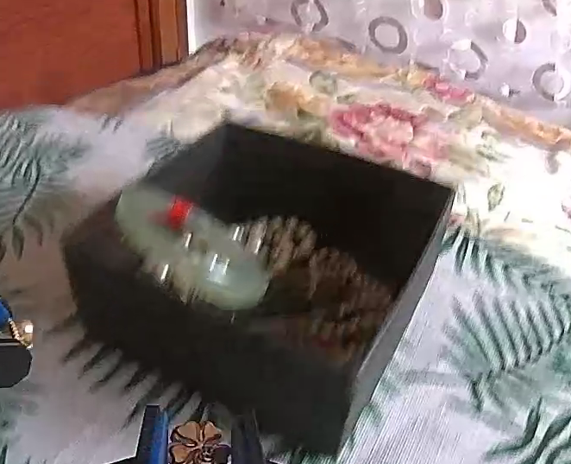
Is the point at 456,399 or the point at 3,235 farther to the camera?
the point at 3,235

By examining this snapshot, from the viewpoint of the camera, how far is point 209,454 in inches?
4.53

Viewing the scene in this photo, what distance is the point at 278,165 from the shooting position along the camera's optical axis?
0.281 meters

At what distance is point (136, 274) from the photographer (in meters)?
0.183

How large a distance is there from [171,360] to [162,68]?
121.1 cm

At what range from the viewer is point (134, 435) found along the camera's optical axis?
19.0 centimetres

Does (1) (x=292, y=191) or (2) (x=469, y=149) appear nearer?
(1) (x=292, y=191)

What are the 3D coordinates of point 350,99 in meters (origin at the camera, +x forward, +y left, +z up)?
(1.212, -0.157, 0.308)

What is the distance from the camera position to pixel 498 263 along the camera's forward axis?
0.291 m

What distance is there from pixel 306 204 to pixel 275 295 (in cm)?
5.6

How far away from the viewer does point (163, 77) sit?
117.5cm

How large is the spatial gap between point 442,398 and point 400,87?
3.879 feet

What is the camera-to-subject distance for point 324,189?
0.901 ft

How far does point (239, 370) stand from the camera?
0.594 feet

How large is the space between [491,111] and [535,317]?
3.664ft

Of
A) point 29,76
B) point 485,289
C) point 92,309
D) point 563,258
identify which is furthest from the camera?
point 29,76

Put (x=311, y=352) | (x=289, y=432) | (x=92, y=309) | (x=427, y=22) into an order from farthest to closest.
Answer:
1. (x=427, y=22)
2. (x=92, y=309)
3. (x=289, y=432)
4. (x=311, y=352)

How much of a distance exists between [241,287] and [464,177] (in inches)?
33.48

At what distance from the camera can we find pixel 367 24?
1989 millimetres

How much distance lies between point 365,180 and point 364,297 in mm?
57

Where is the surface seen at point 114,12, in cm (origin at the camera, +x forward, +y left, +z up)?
(118.2, 39.7, 55.0)

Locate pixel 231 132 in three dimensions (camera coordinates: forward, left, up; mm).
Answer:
(283, 28, 54)

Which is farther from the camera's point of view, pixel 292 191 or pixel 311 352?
pixel 292 191
